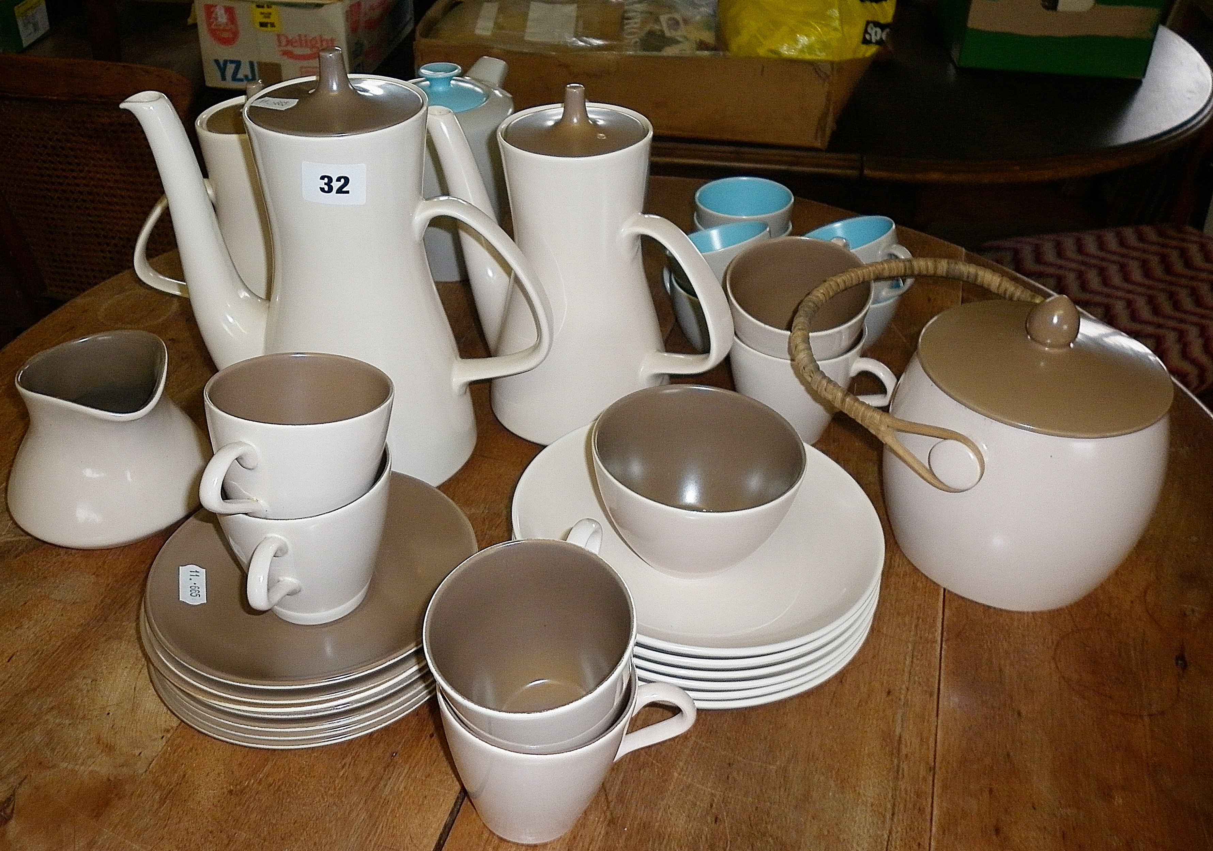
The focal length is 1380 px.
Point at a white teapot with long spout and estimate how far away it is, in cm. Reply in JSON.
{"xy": [343, 249], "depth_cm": 68.6}
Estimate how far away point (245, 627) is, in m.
0.657
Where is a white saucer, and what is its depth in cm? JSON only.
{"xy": [742, 593], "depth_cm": 68.2}
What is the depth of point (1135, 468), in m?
0.652
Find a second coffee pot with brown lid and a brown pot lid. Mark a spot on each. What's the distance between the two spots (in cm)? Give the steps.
Second coffee pot with brown lid: pixel (588, 268), depth ≈ 74.7 cm
Brown pot lid: pixel (1044, 369), depth ≈ 65.8 cm
Difference in the image plane ≈ 22.6 cm
Depth difference = 74.7 - 65.8 = 8.9 cm
Distance = sqrt(difference in the image plane^2 + depth difference^2) = sqrt(22.6^2 + 8.9^2) = 24.3 cm
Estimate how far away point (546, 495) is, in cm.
73.1
